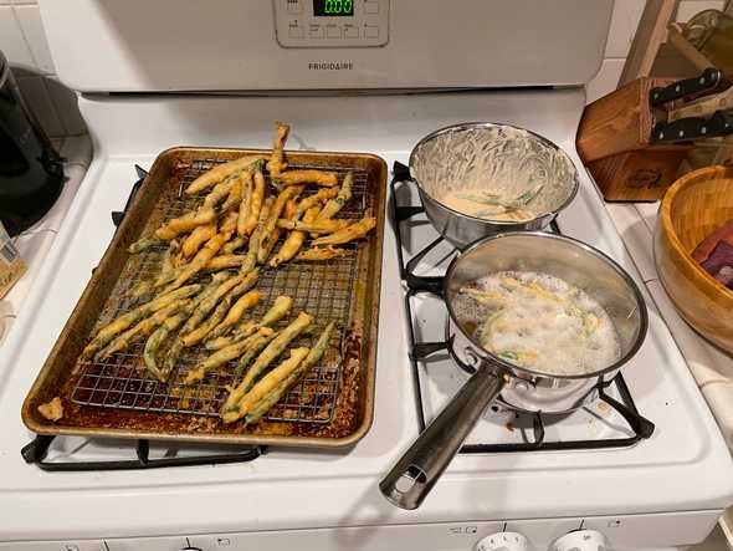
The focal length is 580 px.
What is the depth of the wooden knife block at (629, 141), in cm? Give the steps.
Edge pixels: (638, 78), (638, 202)
Actual size ~ 18.2 cm
Apparent size = 202 - 78 = 124 px
Depth = focal length * actual size / apparent size = 580 * 18.2 / 124 = 85.1 cm
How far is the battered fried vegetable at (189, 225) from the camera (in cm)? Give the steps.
Edge pixels: (155, 236), (215, 209)
Actual size ~ 8.5 cm
Apparent size = sqrt((215 - 155)**2 + (236 - 209)**2) = 66 px
Depth = focal length * actual size / apparent size = 580 * 8.5 / 66 = 74.7 cm
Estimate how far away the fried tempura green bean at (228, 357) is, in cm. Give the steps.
Edge pixels: (183, 379), (276, 334)
Actual size ~ 11.1 cm
Apparent size = sqrt((276 - 183)**2 + (379 - 334)**2) = 103 px
Depth = focal length * actual size / apparent size = 580 * 11.1 / 103 = 62.5 cm
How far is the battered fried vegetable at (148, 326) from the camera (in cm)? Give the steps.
Edge pixels: (94, 359), (187, 299)
Actual size ~ 12.5 cm
Apparent size = sqrt((187 - 94)**2 + (359 - 299)**2) = 111 px
Depth = focal length * actual size / apparent size = 580 * 12.5 / 111 = 65.3 cm
